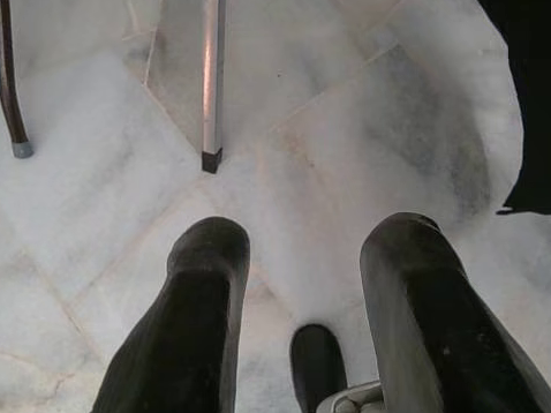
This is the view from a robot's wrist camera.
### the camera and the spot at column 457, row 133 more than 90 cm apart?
no

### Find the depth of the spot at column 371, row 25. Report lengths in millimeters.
roughly 675 mm

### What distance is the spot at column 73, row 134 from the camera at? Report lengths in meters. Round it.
roughly 0.67 m

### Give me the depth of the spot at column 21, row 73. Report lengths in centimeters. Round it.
roughly 70 cm

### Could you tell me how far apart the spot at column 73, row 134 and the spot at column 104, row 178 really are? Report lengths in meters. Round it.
roughly 0.08 m

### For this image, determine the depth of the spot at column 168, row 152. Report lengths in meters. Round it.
roughly 0.66 m

